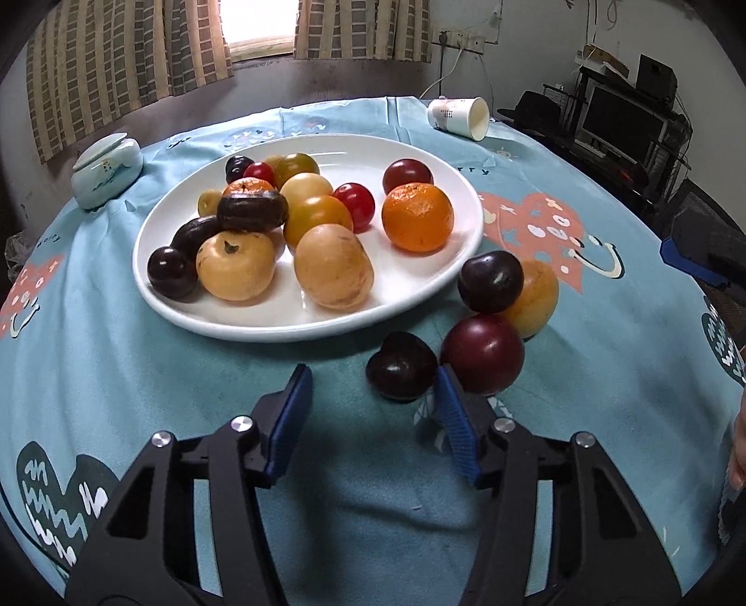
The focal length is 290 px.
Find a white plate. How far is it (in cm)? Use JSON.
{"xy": [439, 280], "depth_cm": 12.6}
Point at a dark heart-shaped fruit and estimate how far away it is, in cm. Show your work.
Position in the image: (400, 369)
Opposite edges: (382, 396), (423, 341)
Span in the image = sqrt((423 - 382)^2 + (396 - 341)^2) = 69 px
Physical span ≈ 2.9 cm
Depth = focal length * physical span / span in the image = 290 * 2.9 / 69 = 12.2 cm
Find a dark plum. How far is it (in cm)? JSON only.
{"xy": [490, 280], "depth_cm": 11.1}
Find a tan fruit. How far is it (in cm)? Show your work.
Position in the image: (334, 265)
Opposite edges: (300, 285), (366, 253)
Span in the image = sqrt((366 - 300)^2 + (285 - 253)^2) = 73 px
Physical span ≈ 3.4 cm
Depth = focal length * physical span / span in the image = 290 * 3.4 / 73 = 13.5 cm
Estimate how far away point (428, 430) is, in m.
0.12
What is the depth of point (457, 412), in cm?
8.6
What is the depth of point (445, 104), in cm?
36.4
